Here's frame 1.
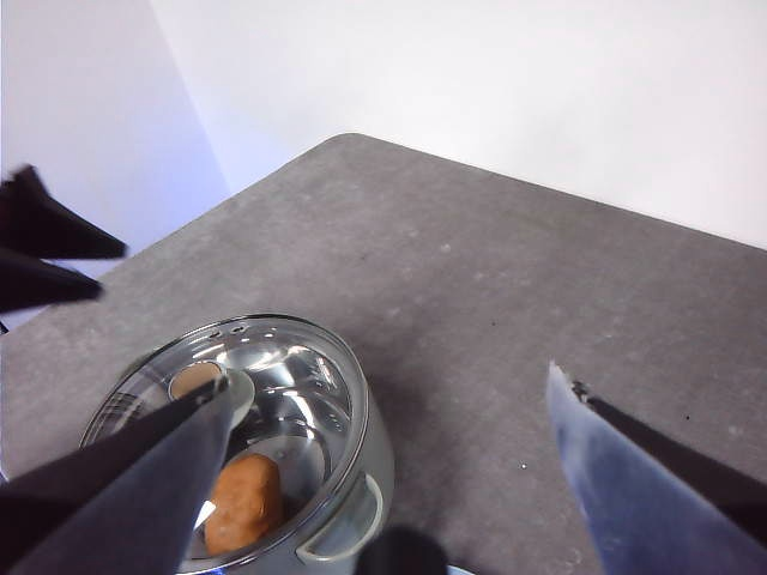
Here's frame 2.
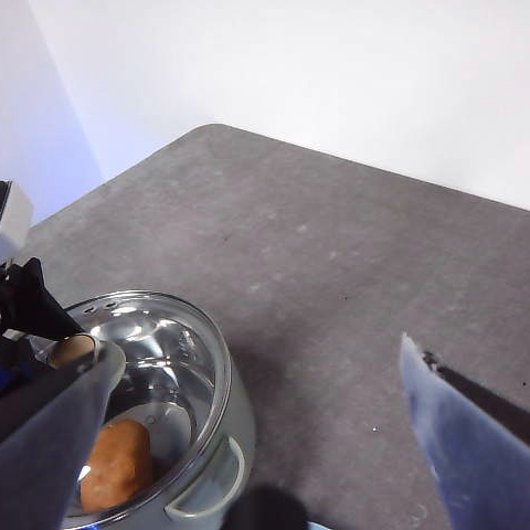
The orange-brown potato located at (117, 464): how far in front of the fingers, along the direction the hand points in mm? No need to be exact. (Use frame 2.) The orange-brown potato located at (117, 464): 216 millimeters.
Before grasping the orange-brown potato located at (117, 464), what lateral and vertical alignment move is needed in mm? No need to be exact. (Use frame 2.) Shift it 118 millimeters to the left and 237 millimeters down.
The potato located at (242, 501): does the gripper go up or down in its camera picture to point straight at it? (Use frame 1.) Down, toward the potato located at (242, 501).
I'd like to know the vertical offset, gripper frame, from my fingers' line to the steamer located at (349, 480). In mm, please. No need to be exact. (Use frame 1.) A correction of 202 millimeters down.
